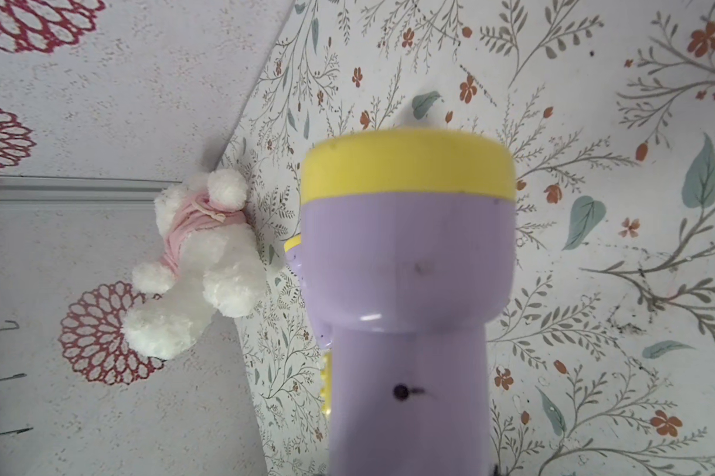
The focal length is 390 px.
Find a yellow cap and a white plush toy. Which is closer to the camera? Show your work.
Yellow cap: at (399, 158), depth ≈ 7.7 cm
White plush toy: at (208, 273), depth ≈ 47.4 cm
Depths: 7.7 < 47.4
Answer: yellow cap
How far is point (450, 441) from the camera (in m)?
0.083
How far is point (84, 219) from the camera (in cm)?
69.4
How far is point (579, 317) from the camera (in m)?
0.249
